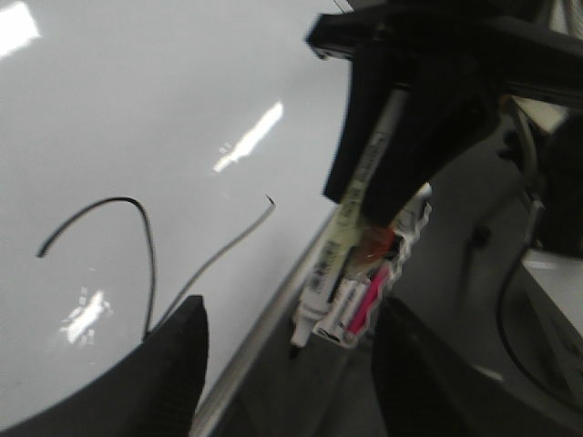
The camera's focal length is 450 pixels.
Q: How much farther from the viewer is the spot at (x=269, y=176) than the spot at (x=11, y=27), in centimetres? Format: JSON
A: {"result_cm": 10.1}
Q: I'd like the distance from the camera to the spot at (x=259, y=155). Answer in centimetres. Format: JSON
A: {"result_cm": 44.0}
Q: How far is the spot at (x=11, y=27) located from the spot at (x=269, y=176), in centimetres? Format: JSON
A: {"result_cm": 23.8}
